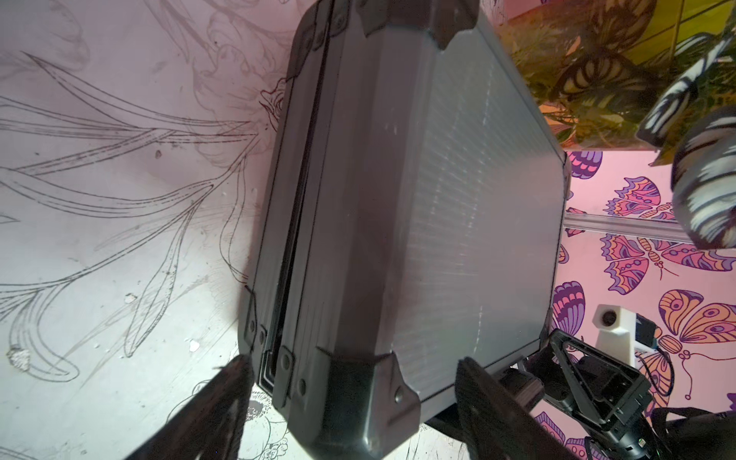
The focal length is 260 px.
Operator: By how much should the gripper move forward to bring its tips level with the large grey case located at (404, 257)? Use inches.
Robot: 1.1
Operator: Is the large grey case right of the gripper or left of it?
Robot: right
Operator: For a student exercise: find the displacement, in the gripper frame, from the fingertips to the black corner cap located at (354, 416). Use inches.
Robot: 0.0 left, then 0.7 down, then 0.2 back
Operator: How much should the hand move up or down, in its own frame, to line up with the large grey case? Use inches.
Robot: 1.1 up
